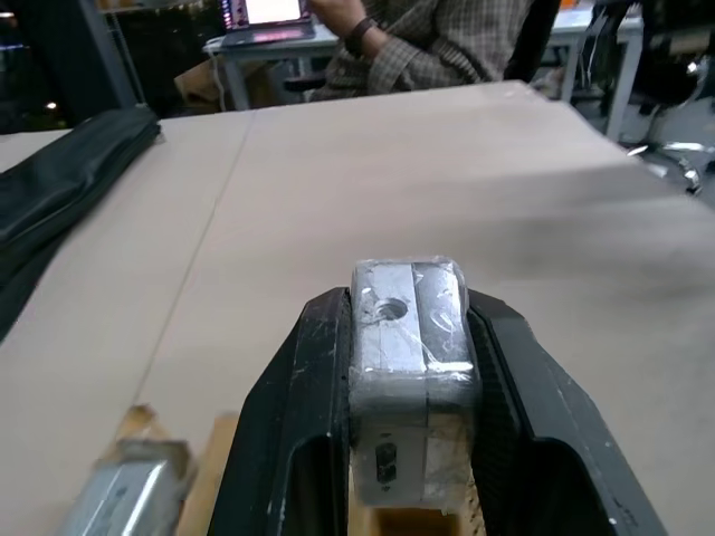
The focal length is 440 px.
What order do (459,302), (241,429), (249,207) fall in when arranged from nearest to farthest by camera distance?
(241,429), (459,302), (249,207)

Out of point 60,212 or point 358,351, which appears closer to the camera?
point 358,351

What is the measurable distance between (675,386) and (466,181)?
0.762ft

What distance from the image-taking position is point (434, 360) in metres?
0.073

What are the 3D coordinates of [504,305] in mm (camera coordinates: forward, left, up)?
(83, -27, -7)

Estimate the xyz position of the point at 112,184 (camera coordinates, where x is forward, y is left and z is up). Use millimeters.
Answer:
(450, 256, 89)

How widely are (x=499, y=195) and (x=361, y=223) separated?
11.5 cm

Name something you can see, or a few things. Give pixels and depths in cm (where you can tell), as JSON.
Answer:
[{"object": "checked sleeve", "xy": [447, 50], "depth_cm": 80.6}, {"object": "laptop", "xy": [268, 12]}]

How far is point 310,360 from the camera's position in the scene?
69 mm

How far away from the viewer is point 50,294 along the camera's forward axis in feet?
1.009

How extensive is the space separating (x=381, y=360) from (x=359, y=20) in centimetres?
87.7

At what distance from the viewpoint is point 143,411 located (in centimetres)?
16.7

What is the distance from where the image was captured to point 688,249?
0.913ft

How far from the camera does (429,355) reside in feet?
0.241

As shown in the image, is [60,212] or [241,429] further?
[60,212]

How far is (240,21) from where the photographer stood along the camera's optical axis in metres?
1.443

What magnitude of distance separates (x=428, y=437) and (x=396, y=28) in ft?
2.987

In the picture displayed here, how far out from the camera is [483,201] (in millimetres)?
352
